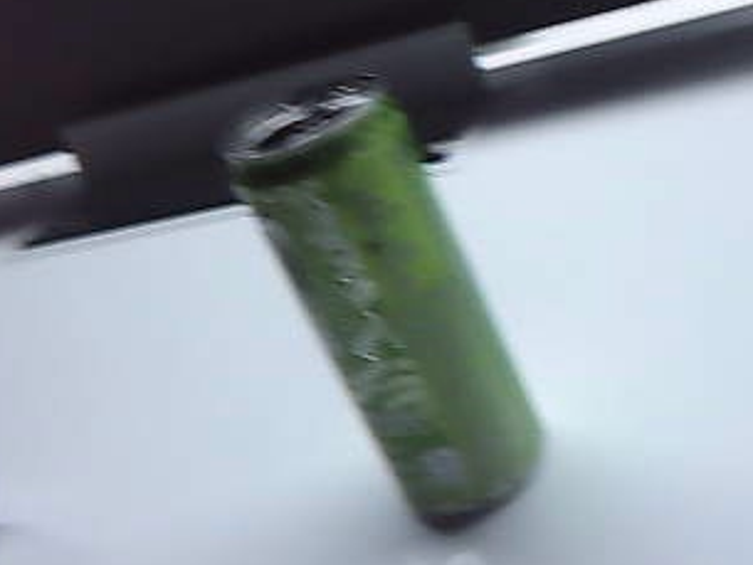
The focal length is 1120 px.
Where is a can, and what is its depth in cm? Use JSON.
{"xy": [324, 166], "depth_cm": 33.0}
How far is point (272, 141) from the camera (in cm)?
34.9
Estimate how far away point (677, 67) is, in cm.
67.3
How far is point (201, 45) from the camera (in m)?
0.827
